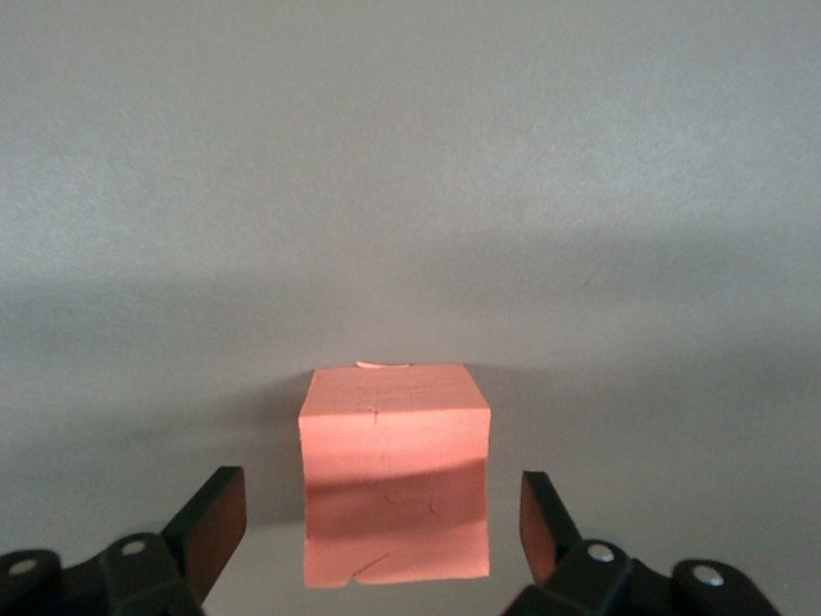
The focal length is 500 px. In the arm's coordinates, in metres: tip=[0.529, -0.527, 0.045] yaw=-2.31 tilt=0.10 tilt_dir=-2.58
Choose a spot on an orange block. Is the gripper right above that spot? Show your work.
Orange block: pixel (395, 472)
Where the gripper would land: (383, 501)
Offset right in the image ~ 0.004 m
Offset up in the image ~ 0.013 m
Image right, in the arm's axes = (cos(yaw), sin(yaw)) = (cos(-2.31), sin(-2.31)) = (-0.674, -0.739)
Image up, in the arm's axes = (-sin(yaw), cos(yaw)) = (0.739, -0.674)
Move = offset right * image right + offset up * image up = 0.004 * (-0.674, -0.739) + 0.013 * (0.739, -0.674) = (0.007, -0.012) m
Goal = tip + move = (0.529, -0.527) + (0.007, -0.012) = (0.536, -0.539) m
Distance to move = sqrt(0.007**2 + (-0.012)**2) = 0.014 m
Lined up (within 0.02 m)? 0.014 < 0.02, so yes
